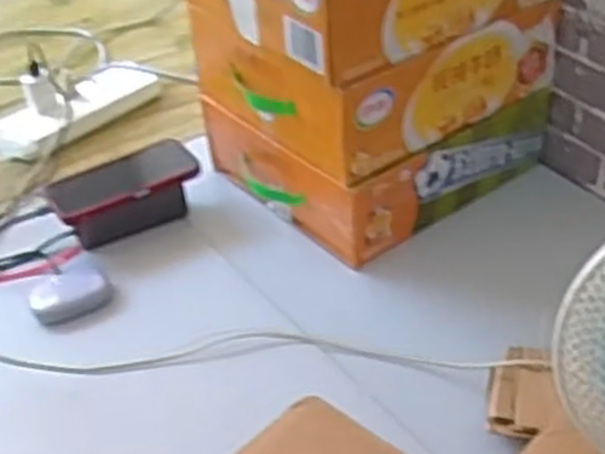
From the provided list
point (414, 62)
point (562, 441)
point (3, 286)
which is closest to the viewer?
point (562, 441)

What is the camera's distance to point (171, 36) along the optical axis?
1437 millimetres

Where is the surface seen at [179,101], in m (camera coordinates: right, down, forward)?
(-0.171, -0.174, 1.300)

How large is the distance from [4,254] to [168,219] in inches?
7.20

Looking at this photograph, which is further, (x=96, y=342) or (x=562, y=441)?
(x=96, y=342)

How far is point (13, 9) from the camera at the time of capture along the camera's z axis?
61.90 inches

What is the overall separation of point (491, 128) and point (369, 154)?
0.184 metres

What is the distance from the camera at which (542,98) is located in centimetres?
103.7

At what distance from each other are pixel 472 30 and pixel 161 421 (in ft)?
1.610

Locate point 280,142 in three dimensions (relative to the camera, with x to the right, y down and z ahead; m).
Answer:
(-0.023, -0.087, 0.963)

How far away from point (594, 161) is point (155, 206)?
19.67 inches

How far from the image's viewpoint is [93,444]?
811 mm

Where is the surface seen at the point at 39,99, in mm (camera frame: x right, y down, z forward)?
(-343, -163, 1221)

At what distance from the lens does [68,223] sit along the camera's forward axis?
0.987 m

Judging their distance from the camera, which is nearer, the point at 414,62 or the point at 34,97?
the point at 414,62

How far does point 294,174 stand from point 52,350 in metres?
0.305

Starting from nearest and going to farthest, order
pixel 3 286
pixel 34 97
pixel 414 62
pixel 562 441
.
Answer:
pixel 562 441 → pixel 414 62 → pixel 3 286 → pixel 34 97

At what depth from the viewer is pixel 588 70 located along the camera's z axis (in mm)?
994

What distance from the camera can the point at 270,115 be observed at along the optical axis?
0.955 meters

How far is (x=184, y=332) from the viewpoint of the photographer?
0.911 metres

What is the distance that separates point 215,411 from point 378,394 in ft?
0.499

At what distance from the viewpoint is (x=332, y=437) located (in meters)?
0.625
